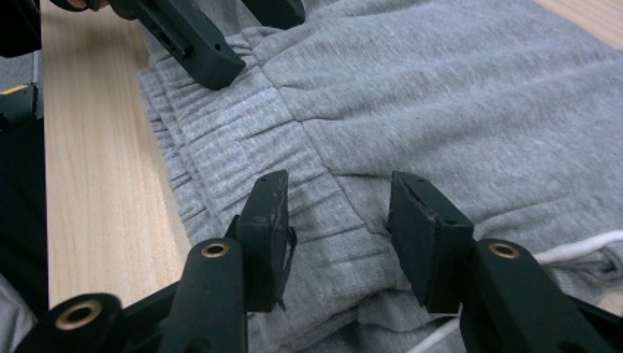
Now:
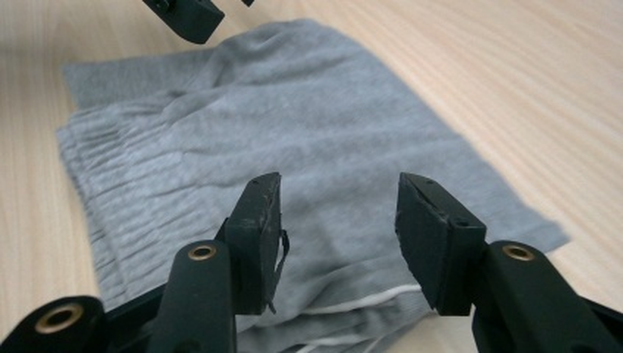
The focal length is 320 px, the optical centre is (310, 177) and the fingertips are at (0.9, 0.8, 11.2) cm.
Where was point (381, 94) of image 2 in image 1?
[510, 16]
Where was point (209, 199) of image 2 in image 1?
[317, 135]
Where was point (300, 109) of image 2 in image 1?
[410, 37]
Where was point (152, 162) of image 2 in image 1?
[244, 103]
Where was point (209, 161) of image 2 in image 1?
[310, 92]
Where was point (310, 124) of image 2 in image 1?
[425, 52]
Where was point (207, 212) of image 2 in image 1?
[318, 152]
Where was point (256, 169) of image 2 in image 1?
[371, 98]
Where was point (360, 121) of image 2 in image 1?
[488, 47]
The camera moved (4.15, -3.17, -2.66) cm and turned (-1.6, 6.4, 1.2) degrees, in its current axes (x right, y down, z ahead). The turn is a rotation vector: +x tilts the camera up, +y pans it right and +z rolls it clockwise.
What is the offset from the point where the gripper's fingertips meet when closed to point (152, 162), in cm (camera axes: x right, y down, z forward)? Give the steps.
In image 1: (244, 103)
Lens distortion: small
Corrected for the turn = (244, 103) rotated by (1.6, -6.4, -1.2) degrees = (203, 93)
Parallax in y = 93 - 162 = -69 px
Pixels from centre = 93 - 177 = -84 px
Depth = (focal length × move down - pixels from centre × move ahead) / parallax = (320 × (-3.17) - (-84) × (-2.66)) / (-69) = (-1014.4 - 223.44) / (-69) = -1237.84 / (-69) = 17.9 cm
Right of the camera = (x - centre x) × depth / focal length = (152 - 310) × 17.9 / 320 = -8.8 cm
Down from the camera = (y - centre y) × depth / focal length = (162 - 177) × 17.9 / 320 = -0.8 cm
Offset = (right, down, depth) - fingertips = (-8.8, -0.8, 17.9) - (0.9, 0.8, 11.2) = (-9.7, -1.6, 6.7) cm
If I closed now, would that point be between the fingertips? no
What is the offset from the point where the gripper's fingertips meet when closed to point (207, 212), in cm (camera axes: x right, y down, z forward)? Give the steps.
In image 1: (318, 152)
Lens distortion: small
Corrected for the turn = (318, 152) rotated by (1.6, -6.4, -1.2) degrees = (282, 143)
Parallax in x = 282 - 207 = 75 px
Pixels from centre = 282 - 310 = -28 px
Depth = (focal length × move right - pixels from centre × move ahead) / parallax = (320 × 4.15 - (-28) × (-2.66)) / 75 = (1328 - 74.48) / 75 = 1253.52 / 75 = 16.7 cm
Right of the camera = (x - centre x) × depth / focal length = (207 - 310) × 16.7 / 320 = -5.4 cm
Down from the camera = (y - centre y) × depth / focal length = (212 - 177) × 16.7 / 320 = 1.8 cm
Offset = (right, down, depth) - fingertips = (-5.4, 1.8, 16.7) - (0.9, 0.8, 11.2) = (-6.3, 1.0, 5.5) cm
If I closed now, would that point be between the fingertips? no
